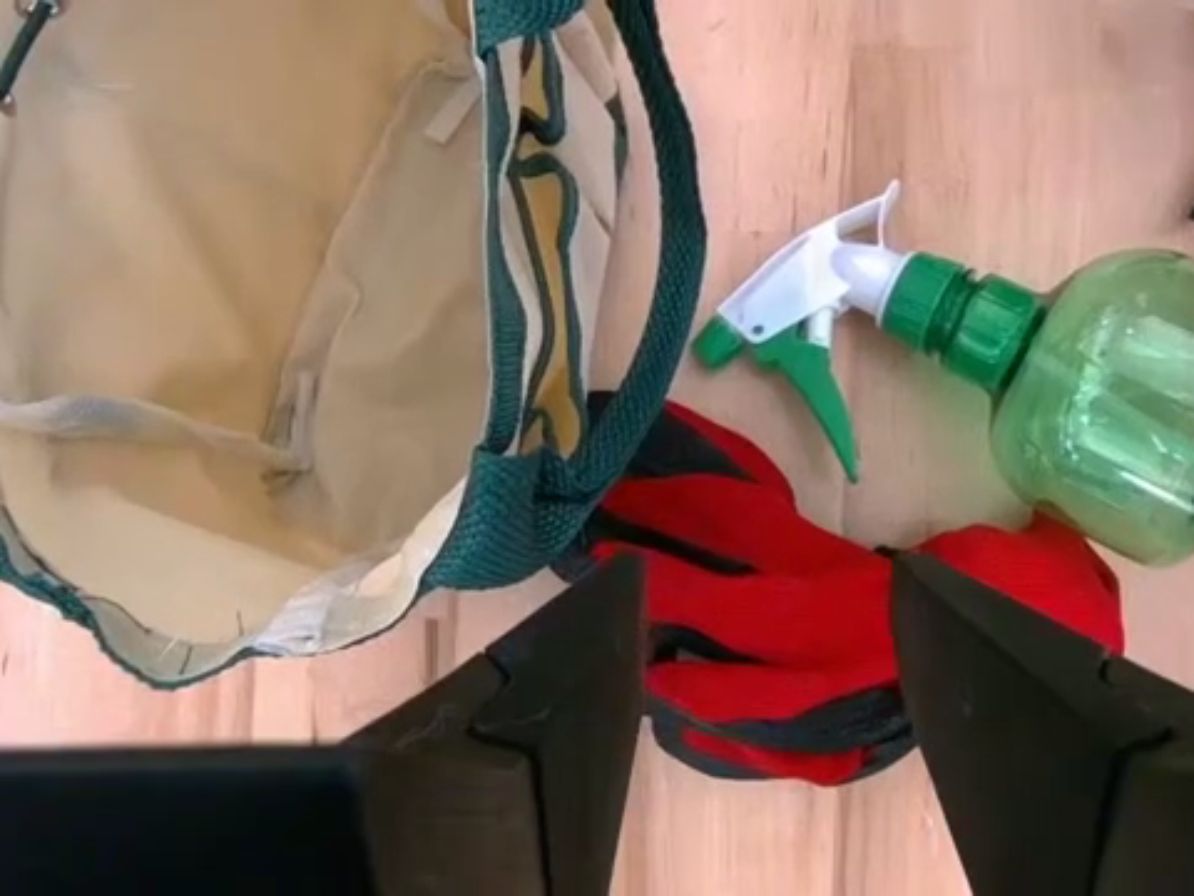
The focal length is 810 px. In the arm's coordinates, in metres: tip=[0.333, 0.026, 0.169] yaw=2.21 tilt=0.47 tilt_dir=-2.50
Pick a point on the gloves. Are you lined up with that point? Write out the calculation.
Gloves: pixel (769, 623)
Spot straight below the gripper: (738, 573)
Error right in the image ≈ 0.009 m
Error up in the image ≈ -0.014 m
Image right, in the arm's axes = (cos(yaw), sin(yaw)) = (cos(2.21), sin(2.21)) = (-0.597, 0.803)
Image up, in the arm's axes = (-sin(yaw), cos(yaw)) = (-0.803, -0.597)
Move = error right × image right + error up × image up = 0.009 × (-0.597, 0.803) + (-0.014) × (-0.803, -0.597) = (0.006, 0.016) m
New position = tip + move = (0.333, 0.026) + (0.006, 0.016) = (0.339, 0.042) m
Distance to move = √(0.006² + 0.016²) = 0.017 m
Lined up (within 0.02 m)? 0.017 < 0.02, so yes
